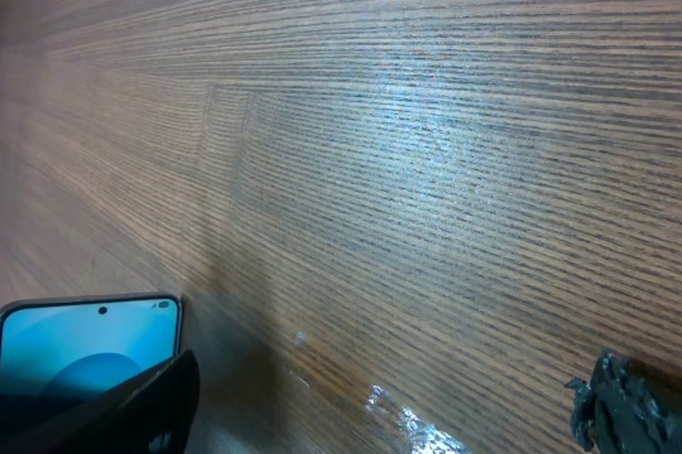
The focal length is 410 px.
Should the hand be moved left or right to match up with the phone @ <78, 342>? Easy: left.
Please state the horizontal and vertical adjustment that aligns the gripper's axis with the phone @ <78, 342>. The gripper should go 12.0 cm left and 3.2 cm down.
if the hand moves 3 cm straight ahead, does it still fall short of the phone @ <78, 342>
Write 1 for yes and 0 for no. 1
